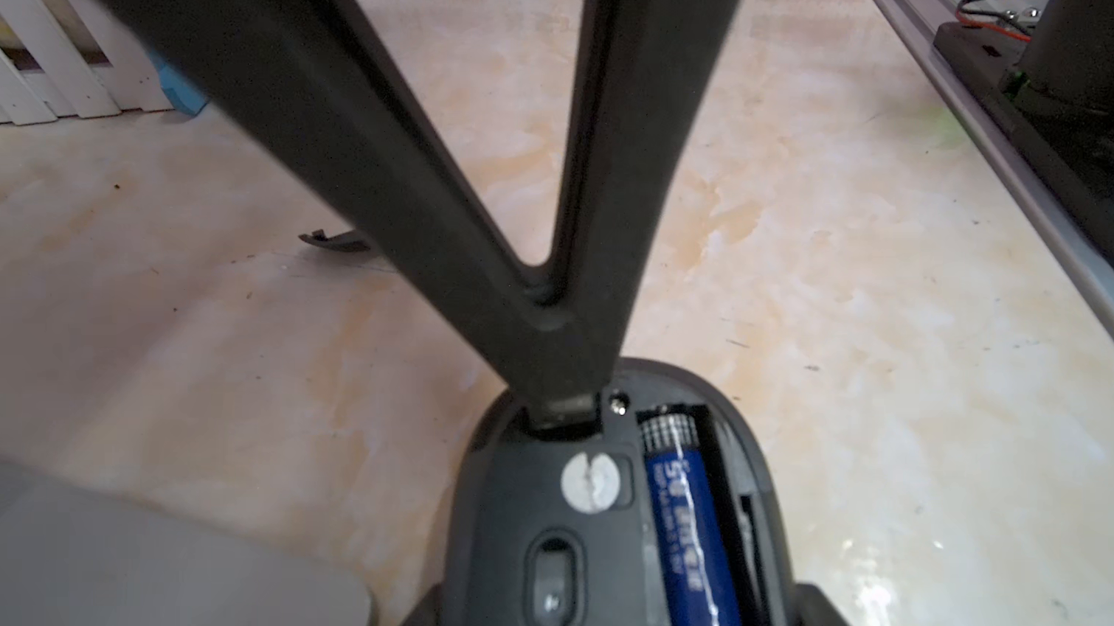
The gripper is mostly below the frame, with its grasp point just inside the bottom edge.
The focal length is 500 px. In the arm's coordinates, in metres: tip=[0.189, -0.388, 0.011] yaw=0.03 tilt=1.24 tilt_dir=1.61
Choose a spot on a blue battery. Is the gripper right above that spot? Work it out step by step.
Blue battery: pixel (703, 606)
Spot straight below the gripper: (620, 617)
Gap right in the image ≈ 0.014 m
Gap up in the image ≈ -0.005 m (measured in the arm's xy plane; from this camera angle, the point appears above the landing spot)
Image right, in the arm's axes = (cos(yaw), sin(yaw)) = (cos(0.03), sin(0.03)) = (1.000, 0.030)
Image up, in the arm's axes = (-sin(yaw), cos(yaw)) = (-0.030, 1.000)
Move = gap right × image right + gap up × image up = 0.014 × (1.000, 0.030) + (-0.005) × (-0.030, 1.000) = (0.014, -0.005) m
Target = tip + move = (0.189, -0.388) + (0.014, -0.005) = (0.203, -0.393) m
Length of the move = √(0.014² + (-0.005)²) = 0.015 m
Lined up (within 0.02 m)? 0.015 < 0.02, so yes
